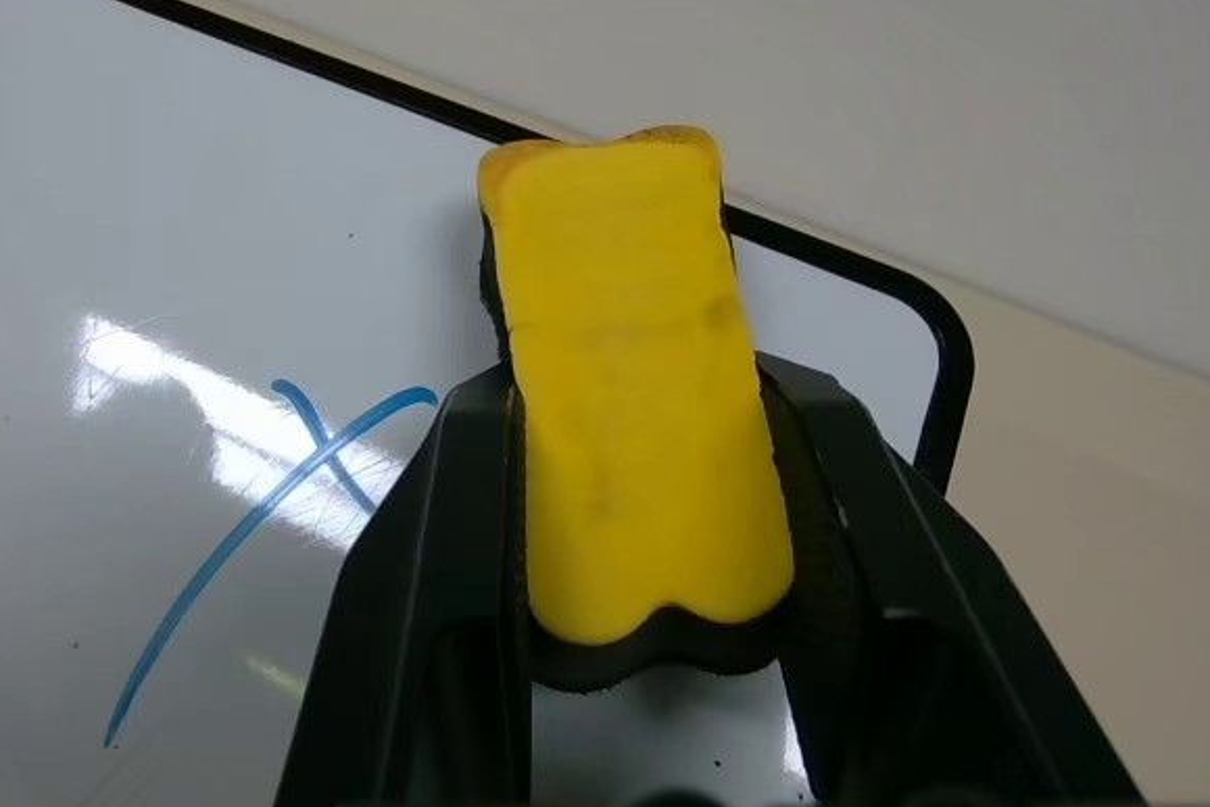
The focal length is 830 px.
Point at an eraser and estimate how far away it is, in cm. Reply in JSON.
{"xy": [637, 420], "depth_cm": 8.7}
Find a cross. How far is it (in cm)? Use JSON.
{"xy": [328, 449], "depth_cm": 12.1}
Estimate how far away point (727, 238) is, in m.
0.10
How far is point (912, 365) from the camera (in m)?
0.12
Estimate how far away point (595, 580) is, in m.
0.08
